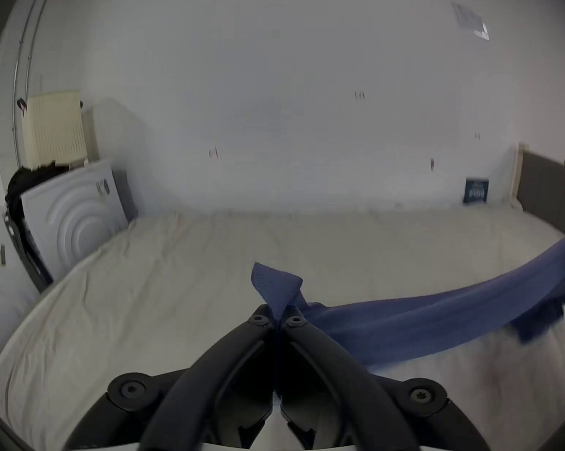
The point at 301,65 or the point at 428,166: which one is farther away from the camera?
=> point at 428,166
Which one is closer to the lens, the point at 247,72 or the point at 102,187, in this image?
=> point at 247,72
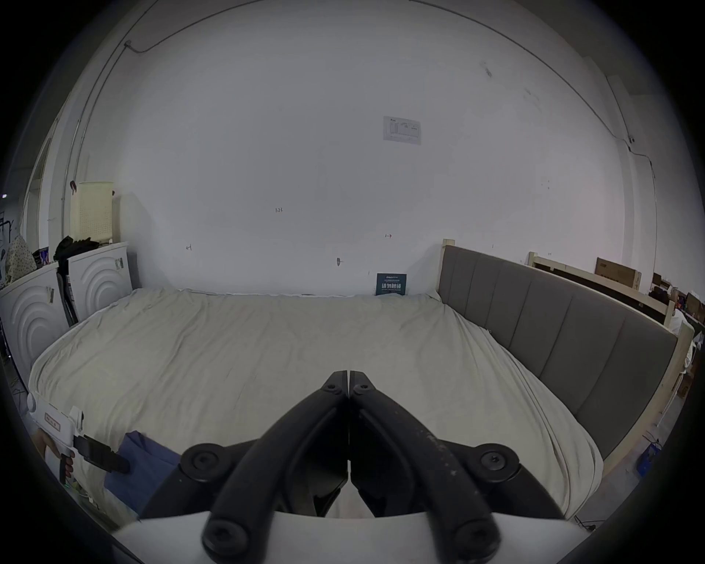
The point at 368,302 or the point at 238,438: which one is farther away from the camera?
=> point at 368,302
